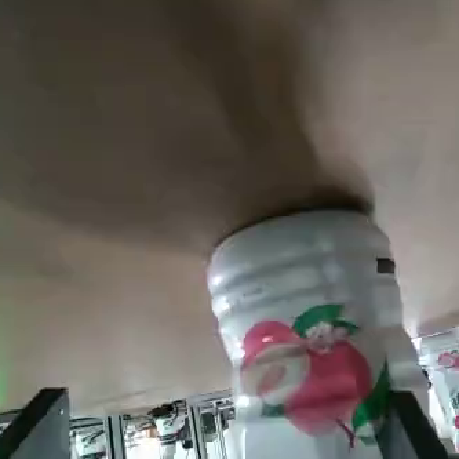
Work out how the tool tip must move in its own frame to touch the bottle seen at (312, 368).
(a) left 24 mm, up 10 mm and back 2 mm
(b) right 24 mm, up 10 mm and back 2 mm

b

